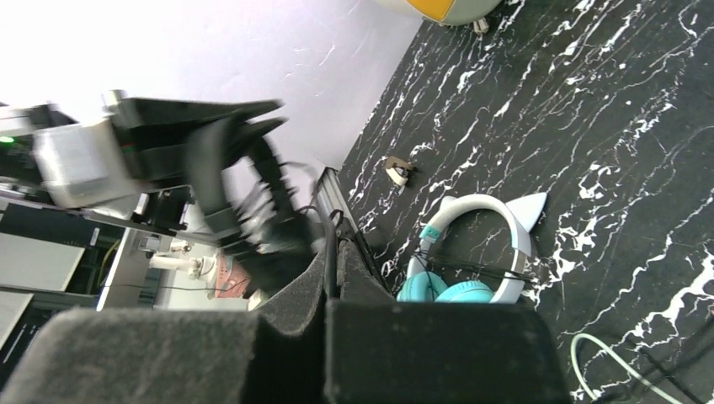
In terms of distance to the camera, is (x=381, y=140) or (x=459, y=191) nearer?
(x=459, y=191)

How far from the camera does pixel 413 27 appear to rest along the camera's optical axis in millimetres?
832

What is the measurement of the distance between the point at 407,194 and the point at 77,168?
0.523 metres

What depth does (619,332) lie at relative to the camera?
0.332m

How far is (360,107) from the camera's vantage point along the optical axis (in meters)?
0.937

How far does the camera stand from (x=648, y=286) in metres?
0.323

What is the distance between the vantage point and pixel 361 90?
0.920 m

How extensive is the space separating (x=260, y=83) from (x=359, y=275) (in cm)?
83.5

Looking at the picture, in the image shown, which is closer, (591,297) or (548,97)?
(591,297)

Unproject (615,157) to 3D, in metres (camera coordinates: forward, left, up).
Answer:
(0.378, -0.270, 0.050)

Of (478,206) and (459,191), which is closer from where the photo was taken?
(478,206)

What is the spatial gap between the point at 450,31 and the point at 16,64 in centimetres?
84.8

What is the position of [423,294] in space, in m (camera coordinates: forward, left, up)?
(0.482, -0.087, -0.117)

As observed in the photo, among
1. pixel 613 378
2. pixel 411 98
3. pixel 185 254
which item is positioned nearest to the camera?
pixel 613 378

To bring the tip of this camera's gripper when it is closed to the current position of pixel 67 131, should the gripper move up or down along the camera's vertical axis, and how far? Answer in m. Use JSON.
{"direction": "up", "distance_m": 0.062}

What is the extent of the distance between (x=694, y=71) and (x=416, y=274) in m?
0.360

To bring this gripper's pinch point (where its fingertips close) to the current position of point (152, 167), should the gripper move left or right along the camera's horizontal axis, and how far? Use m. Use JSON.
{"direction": "left", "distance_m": 0.146}

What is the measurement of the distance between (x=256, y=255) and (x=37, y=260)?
3.426m

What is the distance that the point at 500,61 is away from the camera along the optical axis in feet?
1.851

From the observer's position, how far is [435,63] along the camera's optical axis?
71.7cm

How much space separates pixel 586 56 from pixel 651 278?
0.273 m

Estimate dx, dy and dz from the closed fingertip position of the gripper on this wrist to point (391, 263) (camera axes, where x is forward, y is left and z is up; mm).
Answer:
(506, -69, -86)

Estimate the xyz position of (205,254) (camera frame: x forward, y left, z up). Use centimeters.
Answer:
(161.1, 67.6, -21.6)

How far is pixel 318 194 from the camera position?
3.399 feet

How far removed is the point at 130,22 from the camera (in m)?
0.716

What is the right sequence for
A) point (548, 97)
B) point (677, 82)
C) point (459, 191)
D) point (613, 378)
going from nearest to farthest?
1. point (613, 378)
2. point (677, 82)
3. point (548, 97)
4. point (459, 191)

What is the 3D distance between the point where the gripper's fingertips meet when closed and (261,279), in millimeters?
165
